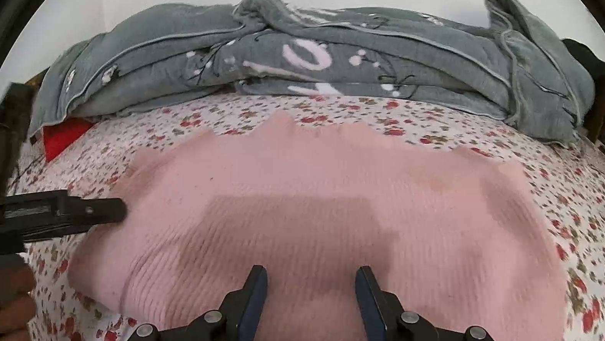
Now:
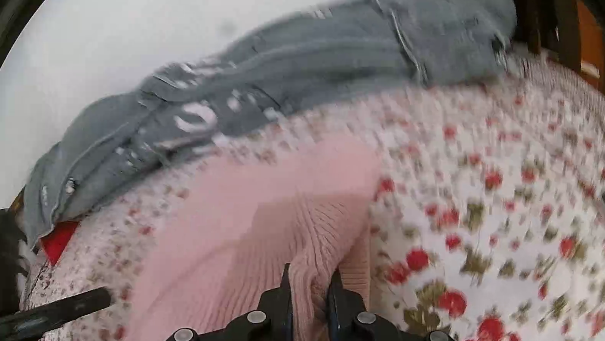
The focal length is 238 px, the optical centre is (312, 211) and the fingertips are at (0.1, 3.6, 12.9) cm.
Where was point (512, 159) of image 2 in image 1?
[583, 211]
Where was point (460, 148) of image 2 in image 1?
[554, 188]
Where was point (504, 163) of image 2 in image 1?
[579, 212]
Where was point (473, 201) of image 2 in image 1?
[571, 227]
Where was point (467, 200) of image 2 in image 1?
[568, 225]
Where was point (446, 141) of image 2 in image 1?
[544, 179]
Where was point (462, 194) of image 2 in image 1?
[565, 220]
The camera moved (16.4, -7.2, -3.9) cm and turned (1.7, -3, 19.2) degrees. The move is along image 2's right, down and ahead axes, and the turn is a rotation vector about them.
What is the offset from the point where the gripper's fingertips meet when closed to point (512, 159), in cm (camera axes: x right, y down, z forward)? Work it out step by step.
In image 1: (583, 211)
Lens distortion: too large to triangulate
Depth ≈ 18.7 cm
Right of the camera ≈ 22.0 cm
Down from the camera ≈ -5.8 cm
Offset = (right, down, depth) - fingertips = (22.0, -5.8, 18.7) - (0.1, 3.6, 12.9) = (21.9, -9.4, 5.8) cm
Between the fingers? no
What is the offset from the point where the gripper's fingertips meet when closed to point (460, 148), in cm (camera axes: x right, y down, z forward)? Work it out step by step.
In image 1: (554, 188)
Lens distortion: too large to triangulate
Depth ≈ 22.9 cm
Right of the camera ≈ 17.2 cm
Down from the camera ≈ -7.3 cm
Offset = (right, down, depth) - fingertips = (17.2, -7.3, 22.9) - (0.1, 3.6, 12.9) = (17.1, -10.9, 10.0) cm
Between the fingers? no
